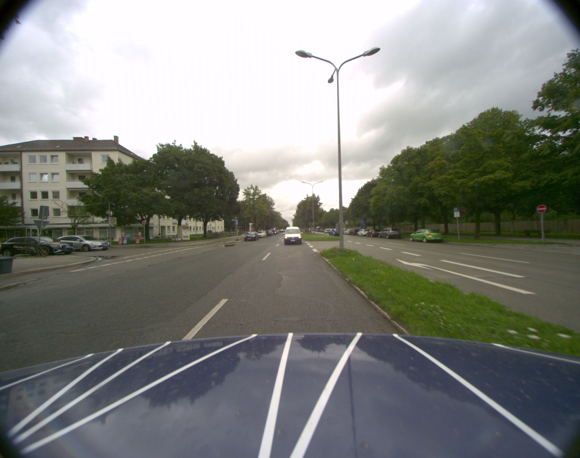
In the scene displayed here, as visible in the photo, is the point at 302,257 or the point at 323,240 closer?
the point at 302,257

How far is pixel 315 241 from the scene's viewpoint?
24.1m

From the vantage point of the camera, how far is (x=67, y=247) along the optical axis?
15.9 metres

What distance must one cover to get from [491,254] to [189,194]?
31.6 m

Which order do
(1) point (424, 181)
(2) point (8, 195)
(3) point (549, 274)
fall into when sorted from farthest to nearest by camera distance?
(2) point (8, 195)
(1) point (424, 181)
(3) point (549, 274)

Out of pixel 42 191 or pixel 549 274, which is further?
pixel 42 191

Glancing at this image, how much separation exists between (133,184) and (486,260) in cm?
3327

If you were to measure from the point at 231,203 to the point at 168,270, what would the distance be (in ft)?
93.3

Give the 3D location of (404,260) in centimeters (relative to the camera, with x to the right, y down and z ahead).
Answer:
(534, 139, 958)

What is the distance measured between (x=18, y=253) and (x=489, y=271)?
28412mm

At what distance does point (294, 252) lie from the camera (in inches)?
578

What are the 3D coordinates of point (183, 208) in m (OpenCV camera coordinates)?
(-14.58, -3.03, 27.59)

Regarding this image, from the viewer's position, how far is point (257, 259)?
11470mm

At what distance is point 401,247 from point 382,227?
53401 millimetres

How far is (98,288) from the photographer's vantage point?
650cm

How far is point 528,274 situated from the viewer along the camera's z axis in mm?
6745

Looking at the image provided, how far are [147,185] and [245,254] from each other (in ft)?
88.8

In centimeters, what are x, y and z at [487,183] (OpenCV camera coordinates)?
(1595, -390, 1657)

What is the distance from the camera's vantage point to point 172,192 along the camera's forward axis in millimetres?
28186

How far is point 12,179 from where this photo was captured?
1374 inches

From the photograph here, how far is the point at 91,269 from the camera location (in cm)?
999

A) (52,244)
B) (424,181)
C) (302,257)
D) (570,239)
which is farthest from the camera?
(424,181)
